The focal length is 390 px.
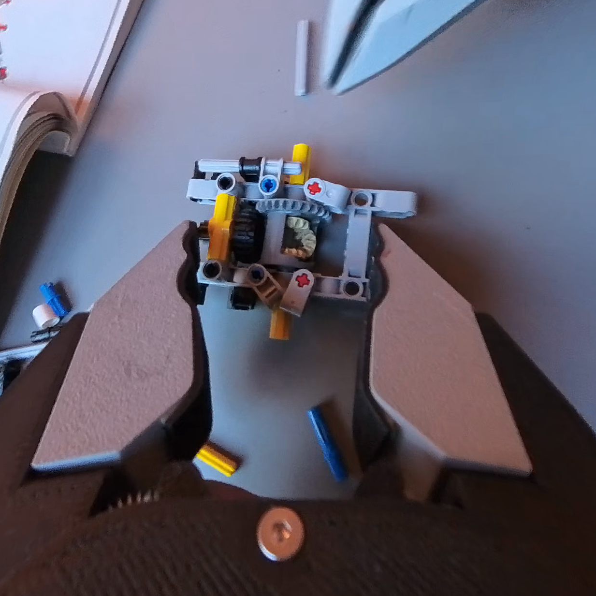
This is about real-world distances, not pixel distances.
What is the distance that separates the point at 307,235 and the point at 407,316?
0.202 ft

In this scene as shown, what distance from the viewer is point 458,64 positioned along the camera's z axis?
0.523 feet

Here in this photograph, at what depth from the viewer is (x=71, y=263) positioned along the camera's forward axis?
0.17 metres

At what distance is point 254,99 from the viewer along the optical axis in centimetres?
17.0

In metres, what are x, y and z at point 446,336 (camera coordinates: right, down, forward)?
(0.032, 0.007, 0.087)

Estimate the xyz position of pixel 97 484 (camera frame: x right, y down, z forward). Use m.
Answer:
(-0.030, 0.027, 0.061)

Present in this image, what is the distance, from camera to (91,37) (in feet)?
0.60

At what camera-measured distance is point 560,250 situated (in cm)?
14.2

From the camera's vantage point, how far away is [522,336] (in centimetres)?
14.0

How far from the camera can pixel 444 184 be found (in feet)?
0.50

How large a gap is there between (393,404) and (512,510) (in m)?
0.02

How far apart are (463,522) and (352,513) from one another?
0.01 m

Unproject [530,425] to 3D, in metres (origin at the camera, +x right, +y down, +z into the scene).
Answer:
(0.040, 0.021, 0.071)

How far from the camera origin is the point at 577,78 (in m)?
0.15

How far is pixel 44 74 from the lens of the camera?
7.22 inches
